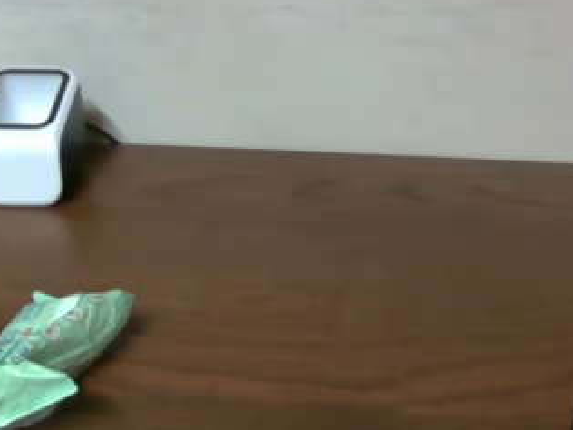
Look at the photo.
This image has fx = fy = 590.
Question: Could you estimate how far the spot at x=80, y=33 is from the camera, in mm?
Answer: I'd estimate 548 mm.

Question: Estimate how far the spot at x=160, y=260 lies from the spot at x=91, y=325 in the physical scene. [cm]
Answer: Roughly 11.9 cm.

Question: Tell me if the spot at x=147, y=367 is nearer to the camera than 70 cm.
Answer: yes

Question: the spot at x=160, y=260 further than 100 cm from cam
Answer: no

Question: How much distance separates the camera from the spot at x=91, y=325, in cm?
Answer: Looks like 30.9 cm.

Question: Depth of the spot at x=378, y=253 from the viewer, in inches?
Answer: Somewhere near 17.6 in.

